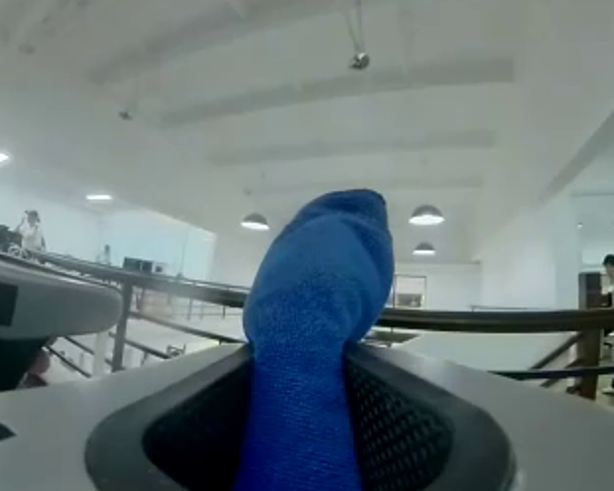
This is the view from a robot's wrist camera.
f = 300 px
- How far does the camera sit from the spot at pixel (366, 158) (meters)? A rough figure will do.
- 4.72 meters from the camera.
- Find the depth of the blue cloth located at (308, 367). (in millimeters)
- About 96 millimeters from the camera.
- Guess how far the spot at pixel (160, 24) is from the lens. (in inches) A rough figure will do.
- The spot at pixel (160, 24) sits about 94 inches away.
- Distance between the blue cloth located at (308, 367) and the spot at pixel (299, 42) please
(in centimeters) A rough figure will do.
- That's roughly 336 centimeters.
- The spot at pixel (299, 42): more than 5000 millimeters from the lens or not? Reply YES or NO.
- NO
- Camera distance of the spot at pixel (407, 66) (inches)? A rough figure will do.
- Somewhere near 112 inches.
